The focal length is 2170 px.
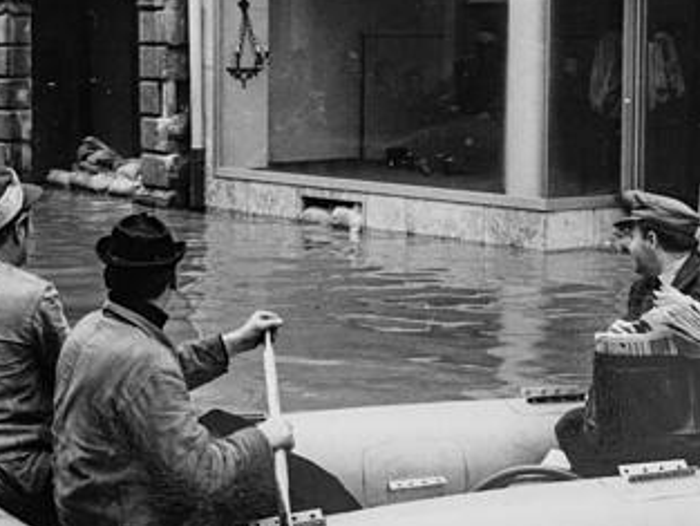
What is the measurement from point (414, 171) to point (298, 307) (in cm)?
482

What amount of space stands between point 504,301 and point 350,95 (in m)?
5.64

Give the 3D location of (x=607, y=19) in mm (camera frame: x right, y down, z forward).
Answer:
(2058, -1953, 17459)

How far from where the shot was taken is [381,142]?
19.2m

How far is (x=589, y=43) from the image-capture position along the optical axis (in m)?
17.4

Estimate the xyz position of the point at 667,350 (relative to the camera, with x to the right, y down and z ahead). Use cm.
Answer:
(109, 30, 749)

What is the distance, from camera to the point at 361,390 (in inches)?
435

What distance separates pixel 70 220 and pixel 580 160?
5.38 metres

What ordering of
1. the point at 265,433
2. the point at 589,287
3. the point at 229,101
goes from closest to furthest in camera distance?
the point at 265,433
the point at 589,287
the point at 229,101

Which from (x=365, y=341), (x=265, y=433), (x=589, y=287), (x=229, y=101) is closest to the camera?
(x=265, y=433)

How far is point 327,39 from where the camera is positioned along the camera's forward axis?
19814mm

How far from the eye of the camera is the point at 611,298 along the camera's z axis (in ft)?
47.6

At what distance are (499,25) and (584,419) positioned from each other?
33.0 ft

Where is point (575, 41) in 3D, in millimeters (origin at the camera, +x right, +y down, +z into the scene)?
(1797, -1764, 17356)

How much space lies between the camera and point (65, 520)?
6.70m

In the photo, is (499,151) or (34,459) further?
(499,151)

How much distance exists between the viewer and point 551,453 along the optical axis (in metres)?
8.00

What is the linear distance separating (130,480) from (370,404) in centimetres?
424

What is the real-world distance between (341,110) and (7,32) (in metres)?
5.78

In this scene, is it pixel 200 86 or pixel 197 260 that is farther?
pixel 200 86

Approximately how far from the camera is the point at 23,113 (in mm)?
24203

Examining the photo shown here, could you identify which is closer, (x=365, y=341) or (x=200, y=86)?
(x=365, y=341)

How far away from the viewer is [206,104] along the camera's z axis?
819 inches
